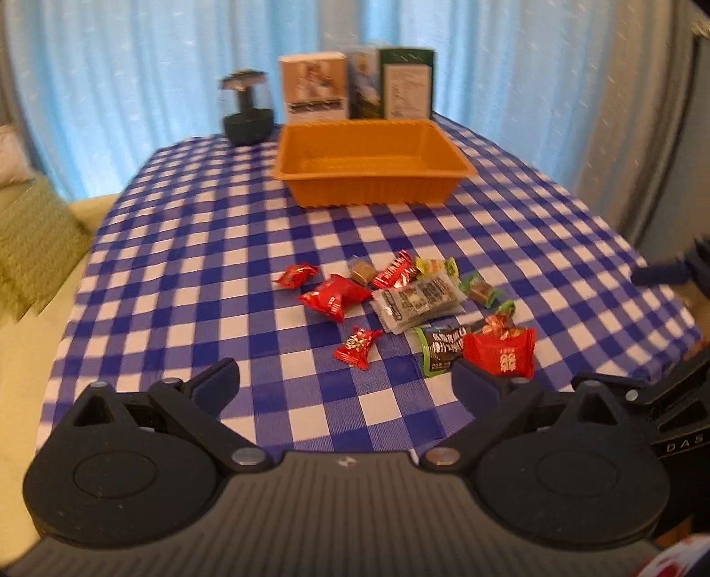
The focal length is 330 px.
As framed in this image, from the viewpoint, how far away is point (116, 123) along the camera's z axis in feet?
2.811

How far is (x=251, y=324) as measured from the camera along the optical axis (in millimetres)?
305

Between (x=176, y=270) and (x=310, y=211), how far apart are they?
19.5 centimetres

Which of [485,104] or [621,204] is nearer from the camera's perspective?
[485,104]

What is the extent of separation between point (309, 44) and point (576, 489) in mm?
1058

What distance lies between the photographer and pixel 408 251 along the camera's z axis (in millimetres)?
378

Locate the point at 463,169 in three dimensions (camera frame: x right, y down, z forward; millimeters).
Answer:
(163, -156, 424)

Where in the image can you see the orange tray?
(372, 178)

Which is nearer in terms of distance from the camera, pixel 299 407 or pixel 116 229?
pixel 299 407

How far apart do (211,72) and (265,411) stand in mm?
955

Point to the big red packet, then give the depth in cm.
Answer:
(501,353), 23.9 cm

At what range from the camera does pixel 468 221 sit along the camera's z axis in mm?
422

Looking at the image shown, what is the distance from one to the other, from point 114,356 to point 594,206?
1519 mm

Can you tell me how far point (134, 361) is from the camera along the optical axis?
0.268 m

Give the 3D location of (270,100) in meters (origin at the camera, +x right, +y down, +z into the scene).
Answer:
(-0.172, -0.411, 0.659)

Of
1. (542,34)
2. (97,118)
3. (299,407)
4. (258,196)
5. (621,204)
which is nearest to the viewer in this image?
(299,407)

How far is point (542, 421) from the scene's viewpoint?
0.076m

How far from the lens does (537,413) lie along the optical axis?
7.7cm

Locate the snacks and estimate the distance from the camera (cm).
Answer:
(413,306), 29.1 cm

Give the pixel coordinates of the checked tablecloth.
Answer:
[178,248]

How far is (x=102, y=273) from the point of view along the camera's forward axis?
0.359 meters
